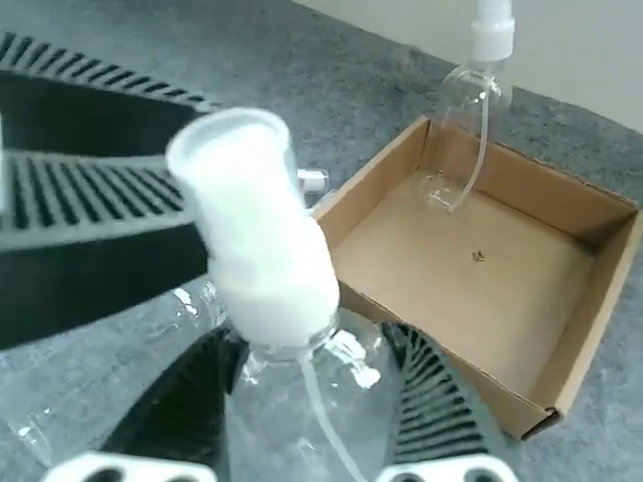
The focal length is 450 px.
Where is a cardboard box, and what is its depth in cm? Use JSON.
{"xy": [512, 278], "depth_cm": 27.8}
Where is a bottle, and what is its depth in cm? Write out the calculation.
Location: (474, 99)
Endpoints: (440, 89), (503, 116)
Apparent size = √((503 − 440)² + (116 − 89)²) = 69 px
Physical size ≈ 3.9 cm
Depth = focal length × physical size / apparent size = 450 × 3.9 / 69 = 25.4 cm
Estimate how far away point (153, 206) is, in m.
0.086
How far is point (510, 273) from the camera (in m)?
0.280
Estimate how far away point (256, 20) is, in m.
0.470
